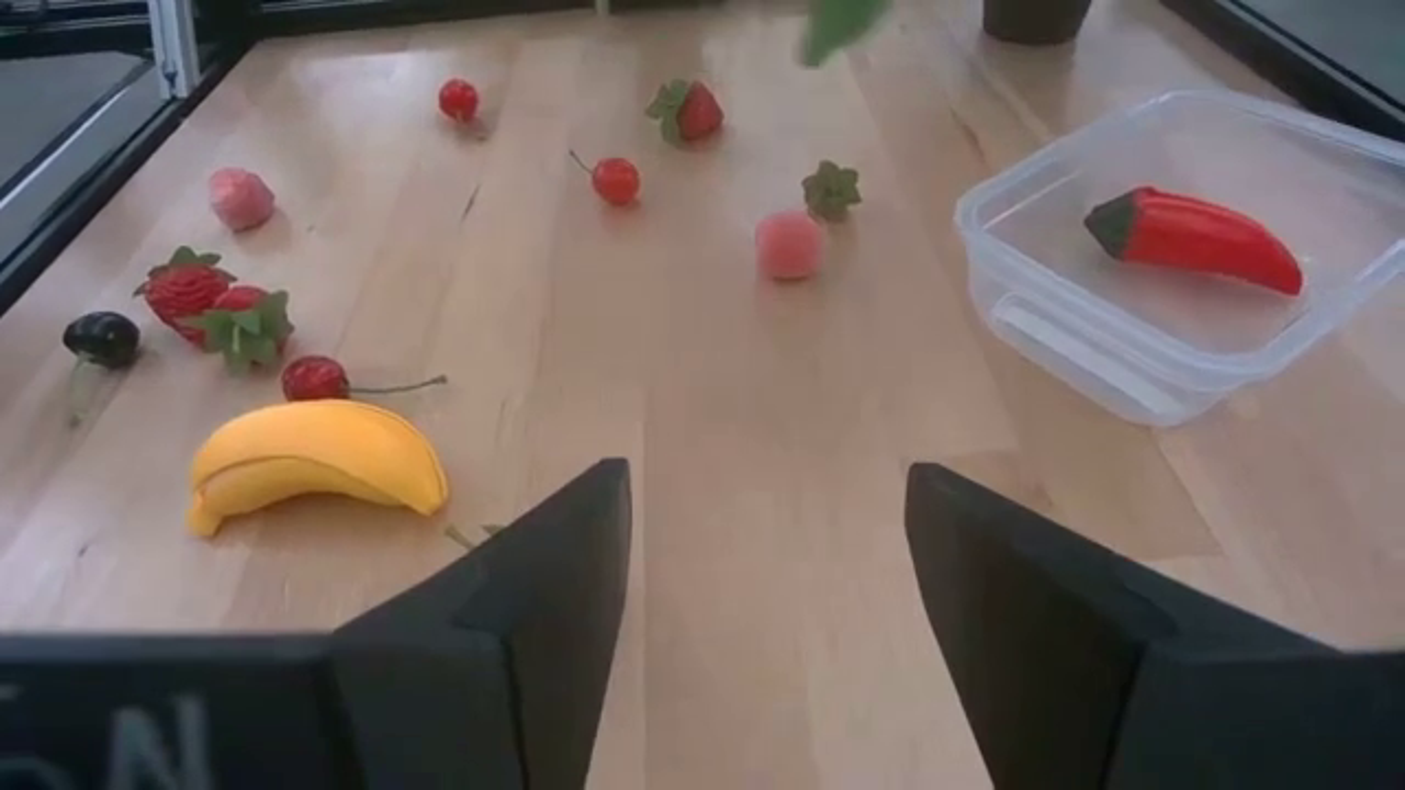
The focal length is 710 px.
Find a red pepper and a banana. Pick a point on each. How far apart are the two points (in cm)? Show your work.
Red pepper: at (1164, 229), depth ≈ 30.3 cm
Banana: at (310, 446), depth ≈ 24.4 cm
Difference in the image plane ≈ 34.7 cm
Depth difference = 30.3 − 24.4 = 5.9 cm
Distance = √(difference in the image plane² + depth difference²) = √(34.7² + 5.9²) = 35.2 cm
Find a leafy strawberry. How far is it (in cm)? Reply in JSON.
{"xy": [830, 185], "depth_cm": 35.2}
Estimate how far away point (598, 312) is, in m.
0.328
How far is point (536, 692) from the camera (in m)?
0.068
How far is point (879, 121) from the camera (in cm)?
43.0
